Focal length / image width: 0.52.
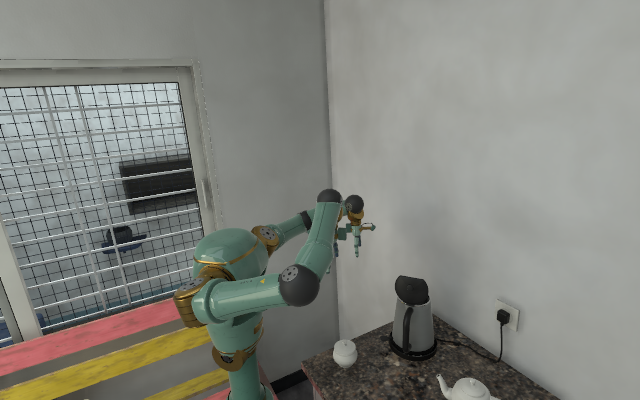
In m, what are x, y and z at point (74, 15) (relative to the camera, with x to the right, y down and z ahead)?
(-0.959, -0.721, 1.337)

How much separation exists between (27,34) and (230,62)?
0.761 m

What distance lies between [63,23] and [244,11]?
0.734 meters

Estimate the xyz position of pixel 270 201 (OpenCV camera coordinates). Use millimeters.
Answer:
(-278, 8, 1920)

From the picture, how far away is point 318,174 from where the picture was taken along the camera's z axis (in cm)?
202.9

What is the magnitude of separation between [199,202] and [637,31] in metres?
1.732

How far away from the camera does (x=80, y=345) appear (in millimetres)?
1549

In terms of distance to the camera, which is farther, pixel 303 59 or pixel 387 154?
pixel 303 59

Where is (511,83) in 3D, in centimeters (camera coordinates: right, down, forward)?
(56.8, -34.6, 101.5)

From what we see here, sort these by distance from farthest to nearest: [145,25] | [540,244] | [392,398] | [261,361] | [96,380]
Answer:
[261,361] > [96,380] > [145,25] > [392,398] > [540,244]

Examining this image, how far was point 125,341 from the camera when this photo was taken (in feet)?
5.632

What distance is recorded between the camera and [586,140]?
0.875 metres

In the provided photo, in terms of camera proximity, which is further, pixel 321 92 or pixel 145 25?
pixel 321 92

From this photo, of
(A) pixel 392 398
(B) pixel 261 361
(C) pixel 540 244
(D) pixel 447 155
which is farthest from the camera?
(B) pixel 261 361

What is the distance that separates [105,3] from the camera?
1373mm

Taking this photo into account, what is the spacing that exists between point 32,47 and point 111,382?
5.127 ft

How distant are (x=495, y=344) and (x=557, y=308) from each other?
31.0 centimetres

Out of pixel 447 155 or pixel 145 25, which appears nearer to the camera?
pixel 447 155

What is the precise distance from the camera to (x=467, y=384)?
101.4 centimetres

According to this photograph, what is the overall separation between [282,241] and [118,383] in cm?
133.7

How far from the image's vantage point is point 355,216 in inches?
45.88

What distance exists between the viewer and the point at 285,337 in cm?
219.0

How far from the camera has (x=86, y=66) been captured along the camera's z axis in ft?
4.583
